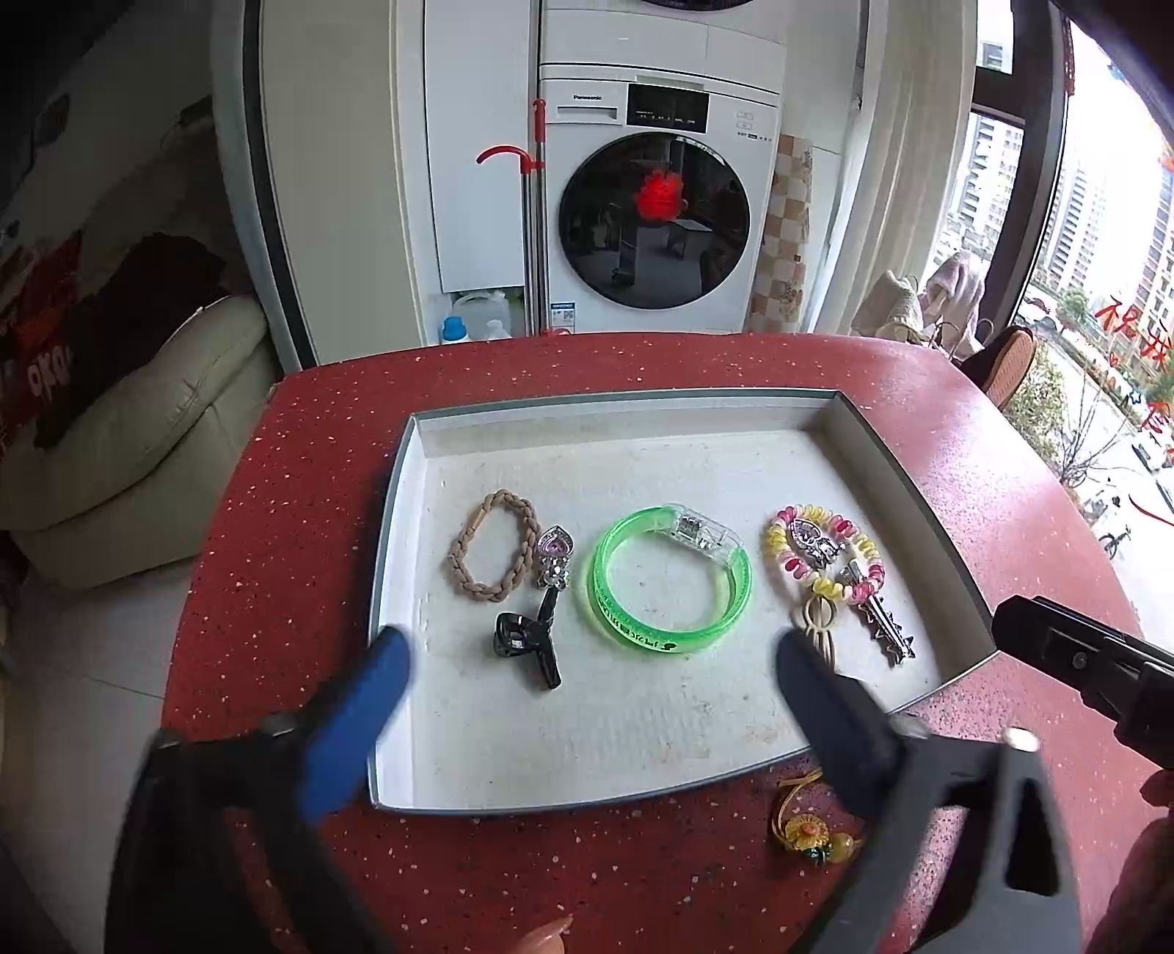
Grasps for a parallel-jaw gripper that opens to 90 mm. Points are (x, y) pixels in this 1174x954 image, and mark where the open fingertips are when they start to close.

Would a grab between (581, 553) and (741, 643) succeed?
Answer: Yes

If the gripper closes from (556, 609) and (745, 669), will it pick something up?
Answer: No

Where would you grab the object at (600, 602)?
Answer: [[581, 556], [757, 609]]

